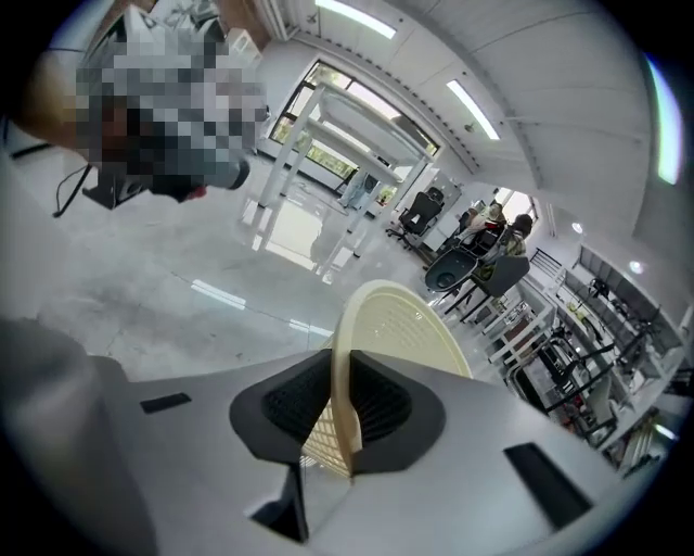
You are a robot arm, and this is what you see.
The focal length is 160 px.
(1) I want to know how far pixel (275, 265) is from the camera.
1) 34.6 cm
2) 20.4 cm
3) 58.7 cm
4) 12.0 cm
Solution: 3
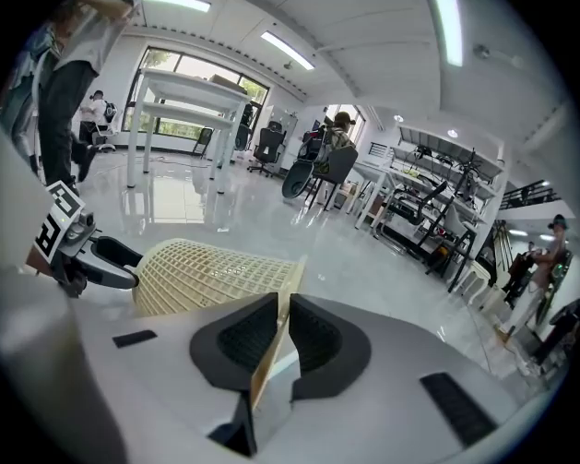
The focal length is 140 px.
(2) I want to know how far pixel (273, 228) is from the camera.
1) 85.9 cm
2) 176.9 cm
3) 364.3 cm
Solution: 1
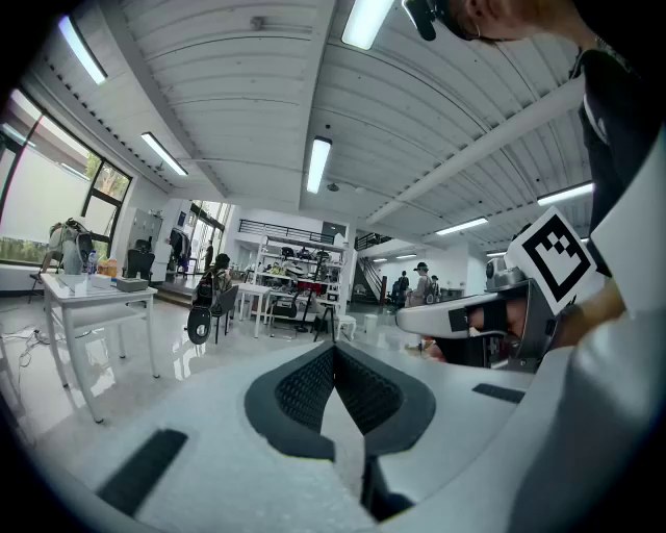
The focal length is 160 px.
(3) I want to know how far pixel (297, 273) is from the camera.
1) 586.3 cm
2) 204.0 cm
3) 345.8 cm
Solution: 3
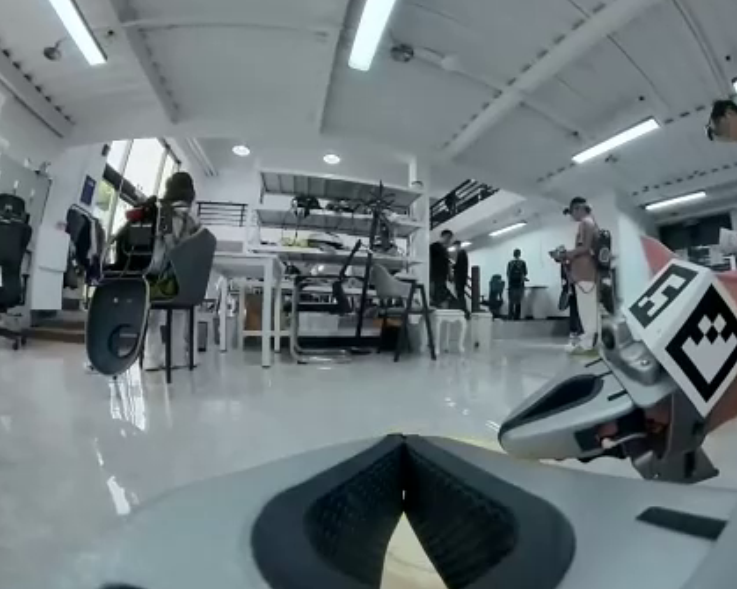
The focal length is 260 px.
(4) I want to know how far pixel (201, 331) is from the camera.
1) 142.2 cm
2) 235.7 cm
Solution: 2
